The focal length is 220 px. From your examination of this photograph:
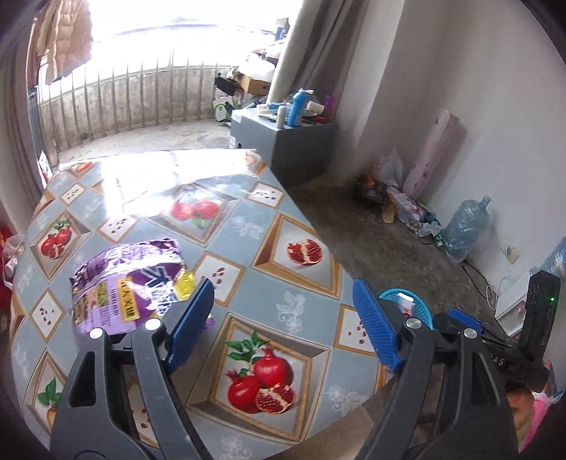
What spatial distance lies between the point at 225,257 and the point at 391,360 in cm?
27.1

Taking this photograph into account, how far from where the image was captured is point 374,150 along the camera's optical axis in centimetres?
133.7

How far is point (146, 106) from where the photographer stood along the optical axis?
1554 millimetres

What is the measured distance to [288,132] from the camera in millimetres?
950

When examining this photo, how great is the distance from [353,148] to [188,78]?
167.0 cm

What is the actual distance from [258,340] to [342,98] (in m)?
1.46

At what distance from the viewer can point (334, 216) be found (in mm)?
1177

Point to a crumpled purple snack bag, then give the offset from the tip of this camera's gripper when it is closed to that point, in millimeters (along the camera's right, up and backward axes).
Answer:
(127, 287), offset (-165, -30, -49)

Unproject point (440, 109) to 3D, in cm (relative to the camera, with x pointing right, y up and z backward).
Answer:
(110.0, 81.5, -106.5)

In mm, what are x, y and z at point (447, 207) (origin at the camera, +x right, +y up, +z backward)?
(1232, 136, -1299)

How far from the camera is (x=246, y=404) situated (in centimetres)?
16.8

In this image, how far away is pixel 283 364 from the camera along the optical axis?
210 mm

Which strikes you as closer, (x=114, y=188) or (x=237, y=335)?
(x=237, y=335)

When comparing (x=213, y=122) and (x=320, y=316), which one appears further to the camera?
(x=213, y=122)

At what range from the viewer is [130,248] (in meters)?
0.23

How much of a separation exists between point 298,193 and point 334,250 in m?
0.43

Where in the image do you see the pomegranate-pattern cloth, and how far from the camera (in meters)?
(248, 255), 0.314 meters

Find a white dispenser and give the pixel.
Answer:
(513, 304)

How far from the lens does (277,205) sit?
0.41m

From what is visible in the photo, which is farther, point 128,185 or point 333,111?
point 333,111
